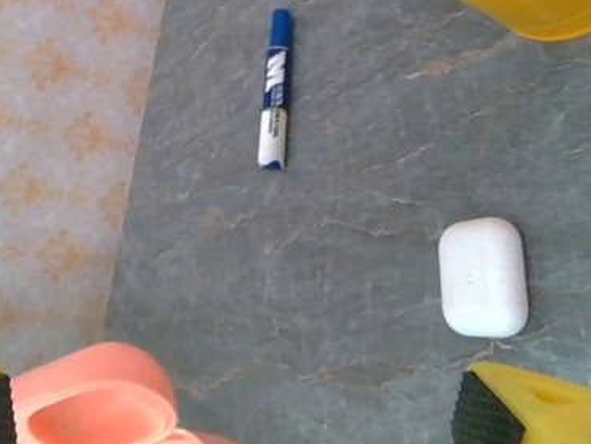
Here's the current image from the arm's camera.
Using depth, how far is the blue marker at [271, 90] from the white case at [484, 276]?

22.5 cm

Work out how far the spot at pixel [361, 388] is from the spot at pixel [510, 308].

12.1 cm

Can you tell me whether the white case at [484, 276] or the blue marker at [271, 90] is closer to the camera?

the white case

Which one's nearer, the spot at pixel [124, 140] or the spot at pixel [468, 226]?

the spot at pixel [468, 226]

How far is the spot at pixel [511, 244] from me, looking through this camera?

32.6 cm

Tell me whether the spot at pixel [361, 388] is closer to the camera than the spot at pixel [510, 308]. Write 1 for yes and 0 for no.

0

